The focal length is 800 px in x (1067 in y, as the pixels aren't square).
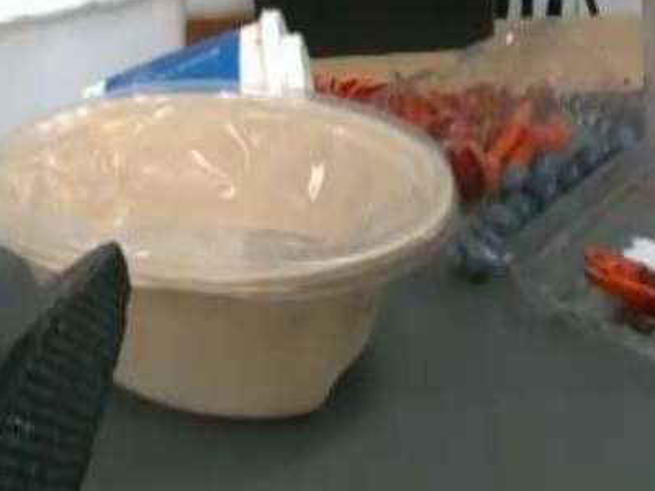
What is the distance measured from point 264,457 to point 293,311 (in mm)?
50

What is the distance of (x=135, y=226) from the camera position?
371mm

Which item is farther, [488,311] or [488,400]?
[488,311]

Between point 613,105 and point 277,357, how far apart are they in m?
0.318

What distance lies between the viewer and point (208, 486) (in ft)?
0.957

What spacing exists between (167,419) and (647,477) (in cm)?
18.1

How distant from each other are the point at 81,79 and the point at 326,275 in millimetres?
288

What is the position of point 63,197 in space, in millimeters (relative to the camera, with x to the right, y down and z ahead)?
(-116, -16, 361)

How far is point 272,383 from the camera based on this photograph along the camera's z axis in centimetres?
29.5

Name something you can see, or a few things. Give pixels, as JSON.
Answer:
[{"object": "bowl", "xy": [216, 229]}]

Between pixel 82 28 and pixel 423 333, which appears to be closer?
pixel 423 333

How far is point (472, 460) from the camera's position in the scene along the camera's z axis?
11.47 inches

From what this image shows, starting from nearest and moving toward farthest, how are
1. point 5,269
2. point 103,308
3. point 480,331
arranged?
1. point 103,308
2. point 480,331
3. point 5,269

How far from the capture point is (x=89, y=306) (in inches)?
4.28

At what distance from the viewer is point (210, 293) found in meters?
0.253

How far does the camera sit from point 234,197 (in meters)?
0.382

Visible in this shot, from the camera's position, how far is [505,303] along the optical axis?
375mm

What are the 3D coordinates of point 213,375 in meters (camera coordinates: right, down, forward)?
(-0.040, 0.035, 0.295)
